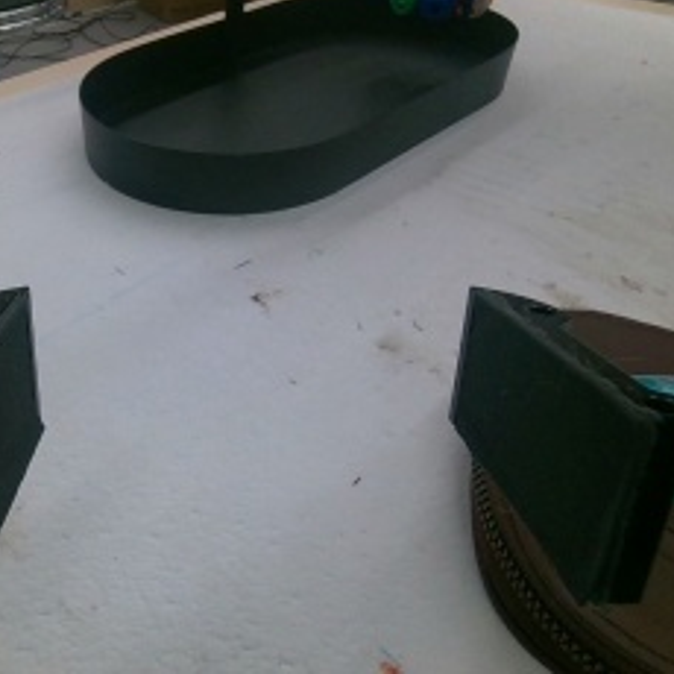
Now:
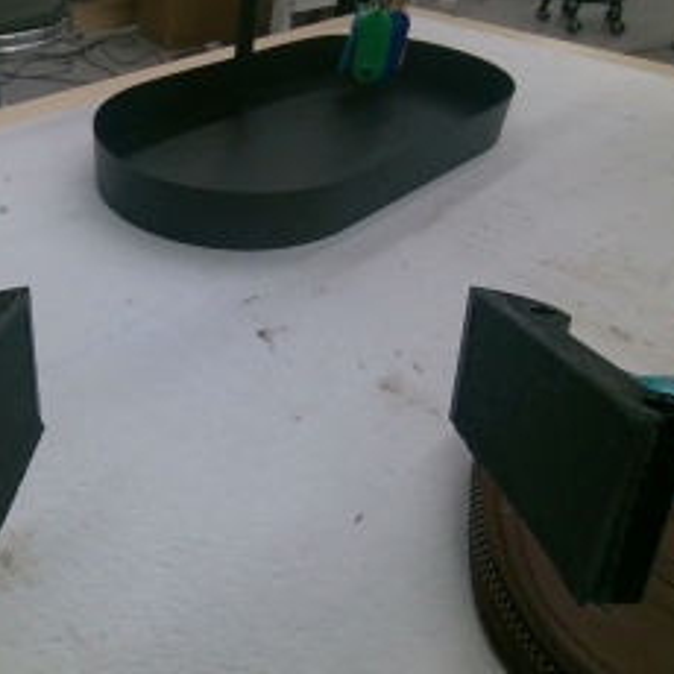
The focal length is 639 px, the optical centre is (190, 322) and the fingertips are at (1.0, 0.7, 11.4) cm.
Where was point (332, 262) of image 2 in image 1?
[329, 222]
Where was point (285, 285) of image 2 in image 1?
[281, 248]
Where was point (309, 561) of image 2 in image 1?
[305, 526]
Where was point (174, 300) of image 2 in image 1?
[166, 267]
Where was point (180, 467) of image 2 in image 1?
[172, 436]
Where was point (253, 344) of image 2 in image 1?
[247, 309]
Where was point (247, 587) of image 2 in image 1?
[242, 555]
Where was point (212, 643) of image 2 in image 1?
[205, 612]
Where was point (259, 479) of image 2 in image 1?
[253, 445]
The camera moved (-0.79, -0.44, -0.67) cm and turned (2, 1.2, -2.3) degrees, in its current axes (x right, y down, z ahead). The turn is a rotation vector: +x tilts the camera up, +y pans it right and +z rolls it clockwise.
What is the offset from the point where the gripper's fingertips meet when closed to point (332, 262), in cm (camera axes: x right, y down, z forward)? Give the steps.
Match in image 1: (329, 222)
Lens distortion: small
Corrected for the turn = (329, 222) rotated by (-2, -1.2, 2.3) degrees = (318, 250)
Disparity in x = 318 - 332 = -14 px
Pixels from centre = 318 - 190 = 128 px
Depth = (focal length × move right - pixels from centre × move ahead) / disparity = (639 × (-0.79) - 128 × (-0.67)) / (-14) = (-504.81 - (-85.76)) / (-14) = -419.05 / (-14) = 29.9 cm
Right of the camera = (x - centre x) × depth / focal length = (332 - 190) × 29.9 / 639 = 6.6 cm
Down from the camera = (y - centre y) × depth / focal length = (262 - 322) × 29.9 / 639 = -2.8 cm
From the fingertips = (right, down, depth) - fingertips = (6.6, -2.8, 29.9) - (1.0, 0.7, 11.4) = (5.6, -3.5, 18.5) cm
Would the fingertips close on that exact spot? no
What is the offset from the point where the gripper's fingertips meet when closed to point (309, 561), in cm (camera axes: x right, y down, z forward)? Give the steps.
Match in image 1: (305, 526)
Lens distortion: small
Corrected for the turn = (305, 526) rotated by (-2, -1.2, 2.3) degrees = (284, 554)
Disparity in x = 284 - 309 = -25 px
Pixels from centre = 284 - 190 = 94 px
Depth = (focal length × move right - pixels from centre × move ahead) / disparity = (639 × (-0.79) - 94 × (-0.67)) / (-25) = (-504.81 - (-62.98)) / (-25) = -441.83 / (-25) = 17.7 cm
Right of the camera = (x - centre x) × depth / focal length = (309 - 190) × 17.7 / 639 = 3.3 cm
Down from the camera = (y - centre y) × depth / focal length = (561 - 322) × 17.7 / 639 = 6.6 cm
From the fingertips = (right, down, depth) - fingertips = (3.3, 6.6, 17.7) - (1.0, 0.7, 11.4) = (2.3, 5.9, 6.3) cm
Would the fingertips close on that exact spot? no
